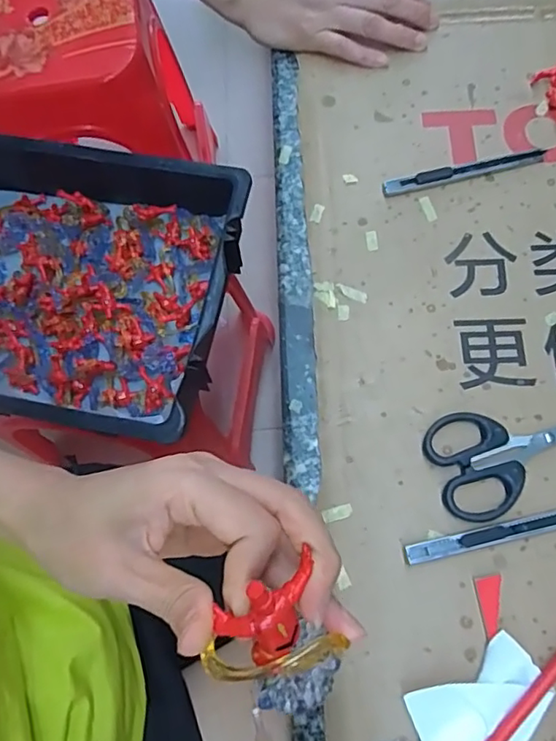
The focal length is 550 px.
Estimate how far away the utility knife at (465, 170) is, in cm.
40.6
